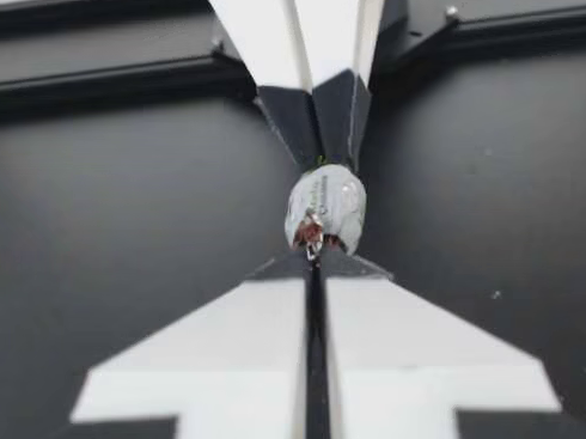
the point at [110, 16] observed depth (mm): 765
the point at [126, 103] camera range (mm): 626
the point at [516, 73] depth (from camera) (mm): 565
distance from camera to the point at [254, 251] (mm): 459
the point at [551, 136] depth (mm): 498
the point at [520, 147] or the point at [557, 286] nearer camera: point at [557, 286]
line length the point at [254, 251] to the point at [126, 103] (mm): 230
